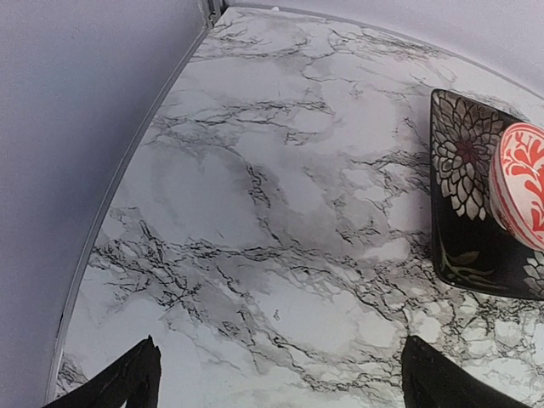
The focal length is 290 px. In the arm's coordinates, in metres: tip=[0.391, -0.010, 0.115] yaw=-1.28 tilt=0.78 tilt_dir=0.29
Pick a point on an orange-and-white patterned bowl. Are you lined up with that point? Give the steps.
Orange-and-white patterned bowl: pixel (516, 169)
Spot straight below the gripper: (281, 334)
Gap right in the picture: about 0.227 m
Gap up in the picture: about 0.122 m
Picture right, in the arm's axes = (cos(yaw), sin(yaw)) = (cos(-1.28), sin(-1.28)) = (0.287, -0.958)
Picture up, in the arm's axes = (-sin(yaw), cos(yaw)) = (0.958, 0.287)
Move = gap right * picture right + gap up * picture up = 0.227 * (0.287, -0.958) + 0.122 * (0.958, 0.287) = (0.182, -0.182) m
New position = tip + move = (0.391, -0.010) + (0.182, -0.182) = (0.573, -0.192) m
Length of the move = sqrt(0.182^2 + (-0.182)^2) = 0.257 m
Lined up (within 0.02 m)? 0.257 >= 0.02, so no
